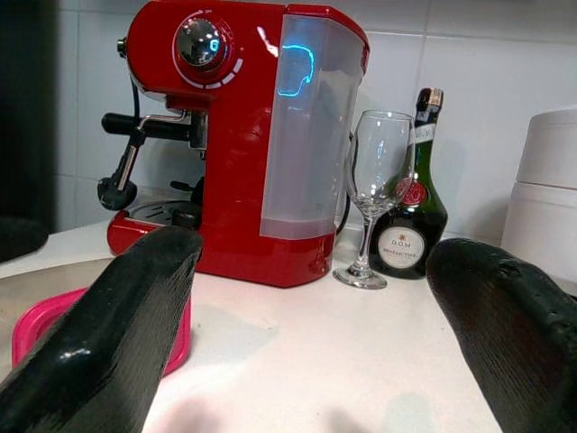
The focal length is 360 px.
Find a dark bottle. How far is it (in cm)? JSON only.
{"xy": [406, 234], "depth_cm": 45.5}
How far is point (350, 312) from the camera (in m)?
0.351
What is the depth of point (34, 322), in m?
0.149
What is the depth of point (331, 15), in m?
0.338
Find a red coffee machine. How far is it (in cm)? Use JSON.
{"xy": [259, 80], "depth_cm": 35.5}
